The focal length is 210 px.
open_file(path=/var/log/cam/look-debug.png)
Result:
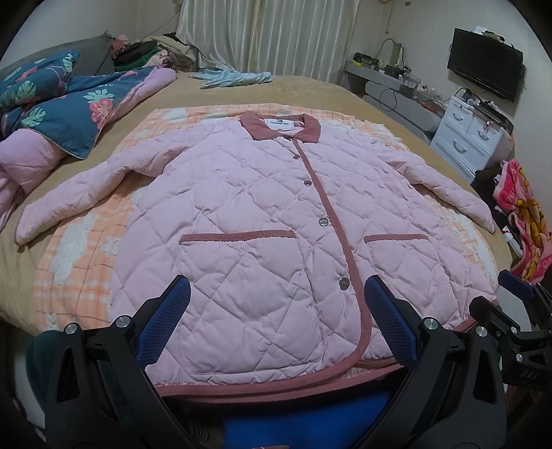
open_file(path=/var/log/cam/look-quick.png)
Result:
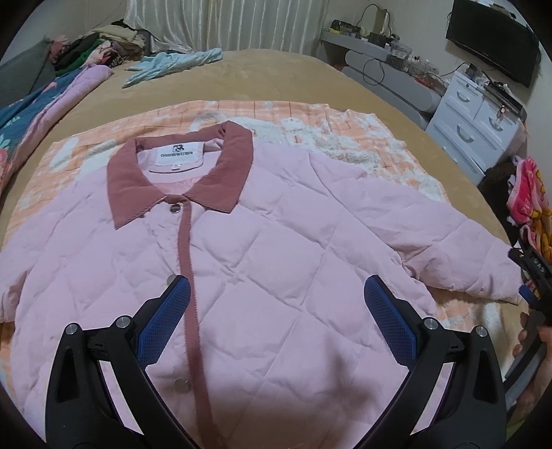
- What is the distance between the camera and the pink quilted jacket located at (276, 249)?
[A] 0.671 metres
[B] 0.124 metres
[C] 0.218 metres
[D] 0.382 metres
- C
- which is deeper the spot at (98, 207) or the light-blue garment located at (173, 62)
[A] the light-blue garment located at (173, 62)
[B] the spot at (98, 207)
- A
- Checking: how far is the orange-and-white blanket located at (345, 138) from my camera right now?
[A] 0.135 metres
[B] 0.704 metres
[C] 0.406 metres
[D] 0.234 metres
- C
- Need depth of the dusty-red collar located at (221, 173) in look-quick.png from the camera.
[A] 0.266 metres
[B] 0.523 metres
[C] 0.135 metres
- A
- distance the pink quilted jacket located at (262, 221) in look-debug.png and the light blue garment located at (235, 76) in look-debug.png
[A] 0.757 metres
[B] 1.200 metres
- B
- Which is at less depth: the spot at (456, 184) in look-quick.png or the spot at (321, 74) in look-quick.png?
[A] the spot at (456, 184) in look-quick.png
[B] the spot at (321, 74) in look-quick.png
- A
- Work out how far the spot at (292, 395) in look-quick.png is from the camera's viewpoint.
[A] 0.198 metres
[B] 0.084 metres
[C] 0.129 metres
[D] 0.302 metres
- C
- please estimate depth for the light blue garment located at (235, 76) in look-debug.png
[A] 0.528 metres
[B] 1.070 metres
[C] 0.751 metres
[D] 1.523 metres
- B
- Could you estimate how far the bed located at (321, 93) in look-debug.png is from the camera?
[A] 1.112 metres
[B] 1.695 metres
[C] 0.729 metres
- A
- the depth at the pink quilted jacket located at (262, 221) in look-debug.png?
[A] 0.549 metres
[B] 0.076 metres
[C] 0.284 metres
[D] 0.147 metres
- C
